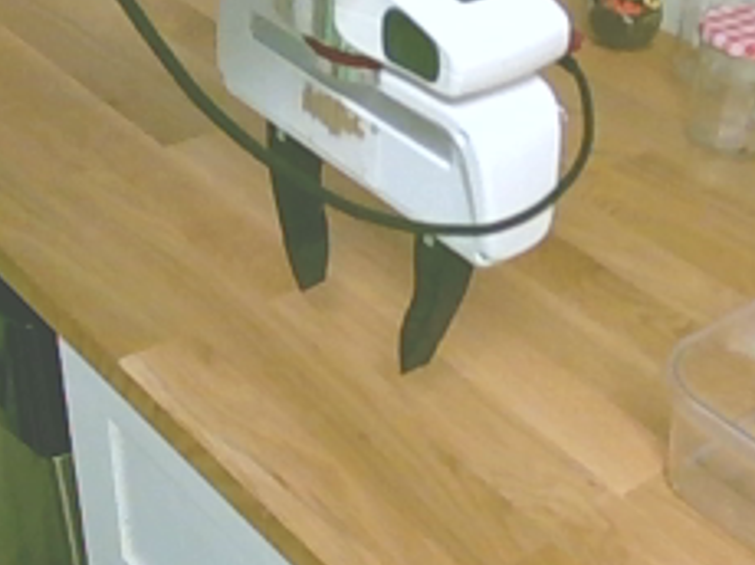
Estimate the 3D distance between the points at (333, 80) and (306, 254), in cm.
12.0
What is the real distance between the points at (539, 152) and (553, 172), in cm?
1.4
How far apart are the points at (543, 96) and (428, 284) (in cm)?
11.3
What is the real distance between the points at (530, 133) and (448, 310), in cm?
12.4
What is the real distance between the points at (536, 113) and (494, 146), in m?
0.026
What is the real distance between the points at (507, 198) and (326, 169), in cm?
15.3
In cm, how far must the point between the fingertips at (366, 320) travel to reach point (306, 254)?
4.6
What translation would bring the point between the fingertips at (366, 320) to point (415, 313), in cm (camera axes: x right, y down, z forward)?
2.8, -0.2, -5.4
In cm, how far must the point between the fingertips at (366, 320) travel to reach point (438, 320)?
6.3
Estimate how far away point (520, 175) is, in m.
0.522
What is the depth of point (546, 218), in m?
0.548
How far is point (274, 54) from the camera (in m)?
0.596
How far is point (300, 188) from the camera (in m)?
0.639
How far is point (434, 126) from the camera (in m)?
0.535
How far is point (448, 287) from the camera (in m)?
0.600
